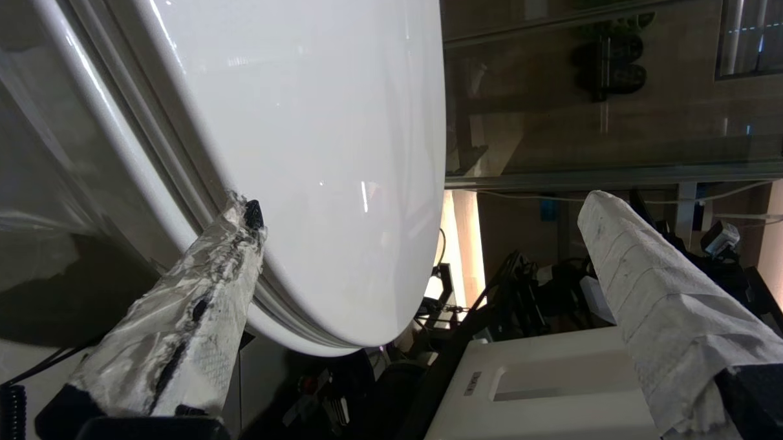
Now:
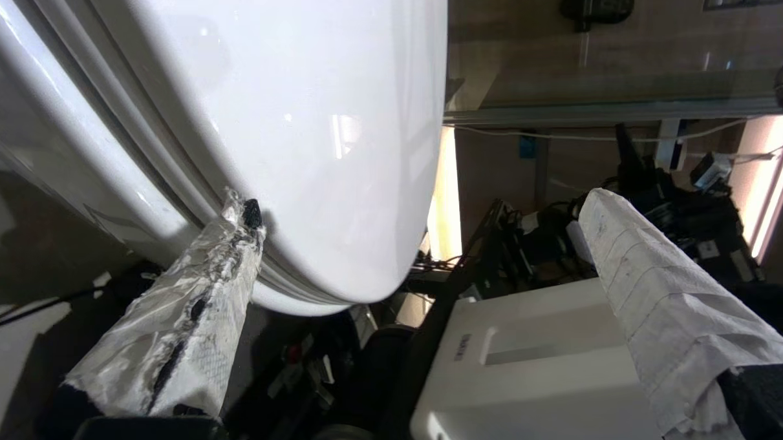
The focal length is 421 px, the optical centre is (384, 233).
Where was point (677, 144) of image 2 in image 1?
[699, 206]
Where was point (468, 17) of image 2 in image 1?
[490, 91]
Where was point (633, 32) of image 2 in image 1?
[649, 102]
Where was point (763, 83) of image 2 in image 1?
[777, 147]
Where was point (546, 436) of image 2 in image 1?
out of view
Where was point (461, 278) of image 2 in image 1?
[475, 319]
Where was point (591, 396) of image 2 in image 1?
[585, 423]
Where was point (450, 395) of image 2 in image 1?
[459, 426]
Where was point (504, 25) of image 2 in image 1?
[524, 97]
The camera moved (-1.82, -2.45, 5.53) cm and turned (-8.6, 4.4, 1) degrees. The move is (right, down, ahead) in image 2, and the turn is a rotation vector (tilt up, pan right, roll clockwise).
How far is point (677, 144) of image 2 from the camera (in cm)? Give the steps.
Same point in image 1: (699, 206)
Lens distortion: small
Without the rotation = (699, 206) rotated by (8.6, -4.4, -1) degrees = (656, 139)
Parallax in x = 656 - 677 = -21 px
Pixels from centre = 656 - 384 = 272 px
Depth = (focal length × move right - pixels from centre × move ahead) / parallax = (421 × (-1.82) - 272 × 5.53) / (-21) = (-766.22 - 1504.16) / (-21) = -2270.38 / (-21) = 108.1 cm
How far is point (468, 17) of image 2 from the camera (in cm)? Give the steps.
Same point in image 1: (490, 91)
Lens distortion: small
Without the rotation = (490, 91) rotated by (8.6, -4.4, -1) degrees = (459, 18)
Parallax in x = 459 - 468 = -9 px, too small to triangulate
Depth ≈ 137.4 cm
